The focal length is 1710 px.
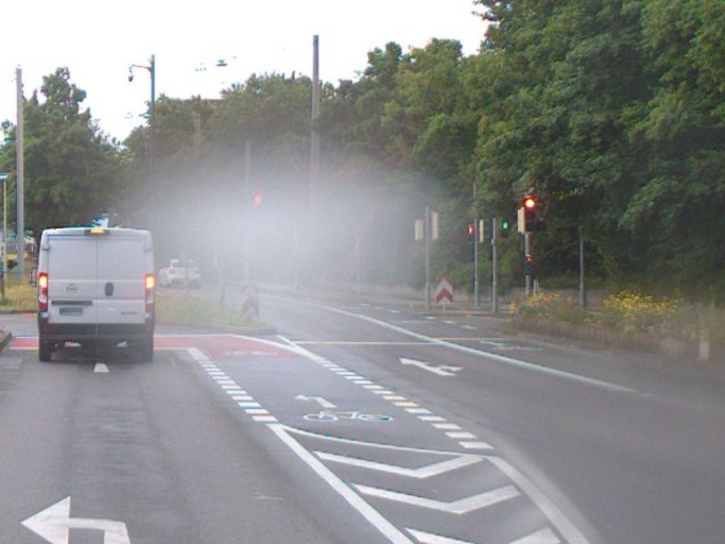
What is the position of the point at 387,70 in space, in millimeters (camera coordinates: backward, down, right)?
(-76093, -8417, 1090)

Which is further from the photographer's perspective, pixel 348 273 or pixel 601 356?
pixel 348 273

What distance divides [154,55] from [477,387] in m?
34.7

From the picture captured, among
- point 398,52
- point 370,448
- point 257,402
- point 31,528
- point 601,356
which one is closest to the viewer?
point 31,528

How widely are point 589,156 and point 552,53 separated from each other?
3.75 meters

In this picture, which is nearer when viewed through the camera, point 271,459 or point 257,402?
point 271,459

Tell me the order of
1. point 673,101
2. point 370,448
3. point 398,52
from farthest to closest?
point 398,52
point 673,101
point 370,448

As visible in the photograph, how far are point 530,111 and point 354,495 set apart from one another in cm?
2811

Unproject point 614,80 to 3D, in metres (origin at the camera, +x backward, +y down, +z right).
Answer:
(-38.79, -4.02, 5.46)

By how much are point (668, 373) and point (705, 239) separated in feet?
44.4

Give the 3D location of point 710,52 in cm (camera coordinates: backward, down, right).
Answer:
(-3474, -410, 673)

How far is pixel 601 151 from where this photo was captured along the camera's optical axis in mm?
38306

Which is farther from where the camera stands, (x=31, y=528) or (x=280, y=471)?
(x=280, y=471)

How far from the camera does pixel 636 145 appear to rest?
38425 mm

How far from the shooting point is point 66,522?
34.8 feet

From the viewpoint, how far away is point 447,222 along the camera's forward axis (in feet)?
219

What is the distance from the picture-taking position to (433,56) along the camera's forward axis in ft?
234

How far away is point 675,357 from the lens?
1159 inches

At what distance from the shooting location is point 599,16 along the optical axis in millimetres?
39572

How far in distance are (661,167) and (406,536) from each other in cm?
2794

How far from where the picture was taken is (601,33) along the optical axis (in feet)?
127

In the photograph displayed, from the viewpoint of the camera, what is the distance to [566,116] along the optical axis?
38.7 meters

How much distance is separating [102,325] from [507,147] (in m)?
14.0
